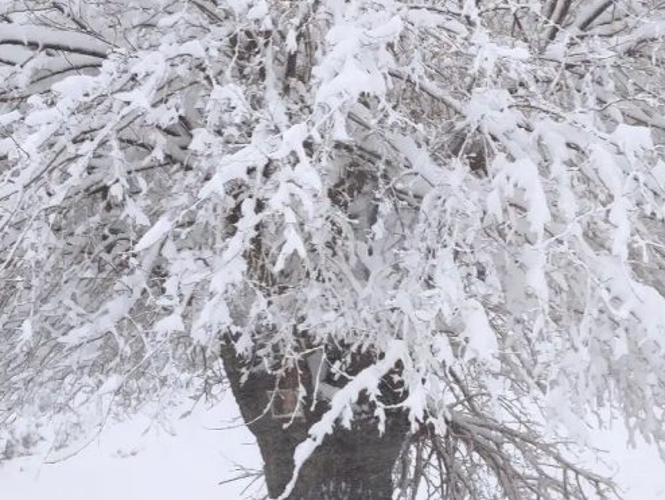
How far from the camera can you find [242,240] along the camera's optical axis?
13.3 feet

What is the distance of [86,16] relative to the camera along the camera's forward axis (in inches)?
213

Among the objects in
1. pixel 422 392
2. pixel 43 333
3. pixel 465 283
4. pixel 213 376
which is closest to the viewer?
pixel 422 392

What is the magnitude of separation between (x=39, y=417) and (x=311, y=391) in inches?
56.6

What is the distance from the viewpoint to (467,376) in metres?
5.62

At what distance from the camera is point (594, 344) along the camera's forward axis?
4568mm

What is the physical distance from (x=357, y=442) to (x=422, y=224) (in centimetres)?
191

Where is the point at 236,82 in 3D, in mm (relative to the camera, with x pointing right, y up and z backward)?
(-414, 724, -4807)

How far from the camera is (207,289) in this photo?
14.9 feet

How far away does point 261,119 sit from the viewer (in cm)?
449

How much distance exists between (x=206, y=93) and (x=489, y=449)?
256cm

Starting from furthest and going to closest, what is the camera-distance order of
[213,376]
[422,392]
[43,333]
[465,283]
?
[213,376], [43,333], [465,283], [422,392]

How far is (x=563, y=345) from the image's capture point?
4.45 metres

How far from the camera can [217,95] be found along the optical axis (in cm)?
437

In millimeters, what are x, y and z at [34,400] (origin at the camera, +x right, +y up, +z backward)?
(-1469, -745, -5570)

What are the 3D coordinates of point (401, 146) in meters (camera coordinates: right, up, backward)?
(0.30, 0.45, -4.76)

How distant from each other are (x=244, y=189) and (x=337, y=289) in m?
0.62

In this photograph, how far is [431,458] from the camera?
21.7ft

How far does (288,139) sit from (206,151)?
0.56 meters

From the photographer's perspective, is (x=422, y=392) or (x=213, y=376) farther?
(x=213, y=376)

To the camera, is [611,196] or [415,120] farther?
[415,120]

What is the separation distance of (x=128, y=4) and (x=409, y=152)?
6.81 feet

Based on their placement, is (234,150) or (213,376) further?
(213,376)
